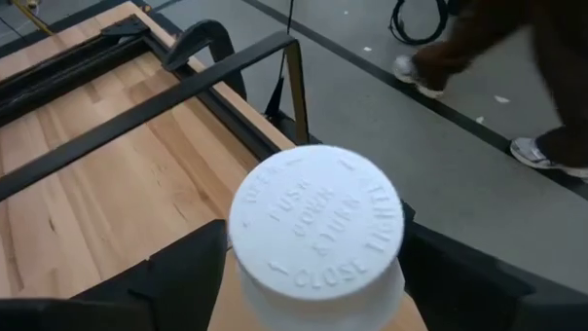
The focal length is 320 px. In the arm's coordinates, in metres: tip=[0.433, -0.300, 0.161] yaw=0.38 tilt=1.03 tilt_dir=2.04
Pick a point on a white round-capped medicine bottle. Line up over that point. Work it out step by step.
White round-capped medicine bottle: at (316, 239)
Going straight down, the gripper lands at: (313, 231)
Error right in the picture ≈ 0.001 m
Error up in the picture ≈ -0.012 m
Picture right, in the arm's axes = (cos(yaw), sin(yaw)) = (cos(0.38), sin(0.38)) = (0.929, 0.371)
Picture up, in the arm's axes = (-sin(yaw), cos(yaw)) = (-0.371, 0.929)
Move = error right × picture right + error up × picture up = 0.001 × (0.929, 0.371) + (-0.012) × (-0.371, 0.929) = (0.005, -0.011) m
New position = tip + move = (0.433, -0.300) + (0.005, -0.011) = (0.438, -0.311) m
Distance to move = √(0.005² + (-0.011)²) = 0.012 m
Lined up already (within 0.02 m)? 0.012 < 0.02, so yes
